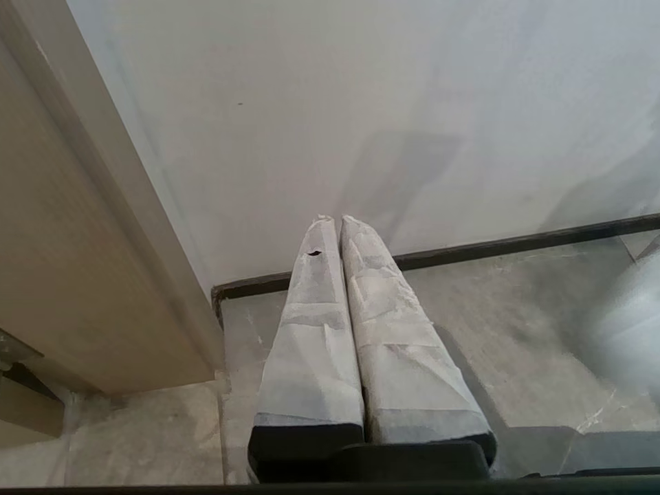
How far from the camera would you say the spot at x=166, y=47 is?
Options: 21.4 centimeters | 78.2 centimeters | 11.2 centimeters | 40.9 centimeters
40.9 centimeters
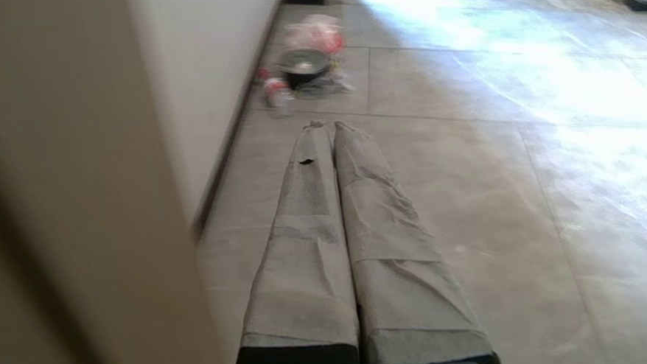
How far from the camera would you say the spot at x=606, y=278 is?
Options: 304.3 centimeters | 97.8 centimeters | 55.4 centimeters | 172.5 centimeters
97.8 centimeters
